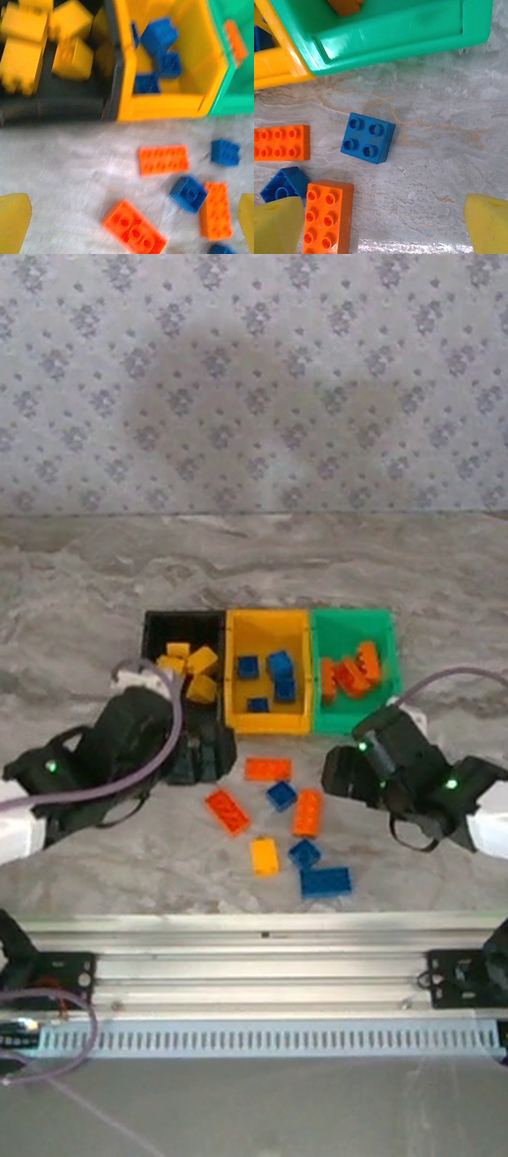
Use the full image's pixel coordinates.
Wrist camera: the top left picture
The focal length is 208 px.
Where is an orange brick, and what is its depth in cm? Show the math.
Location: (134, 228)
Edge pixels: (123, 244), (146, 219)
Apparent span = √((146 - 123)² + (244 - 219)²) = 34 px
True span ≈ 3.2 cm
Depth = focal length · true span / apparent span = 208 · 3.2 / 34 = 19.6 cm
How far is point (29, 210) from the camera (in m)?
0.09
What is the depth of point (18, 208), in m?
0.09
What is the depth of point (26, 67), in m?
0.20
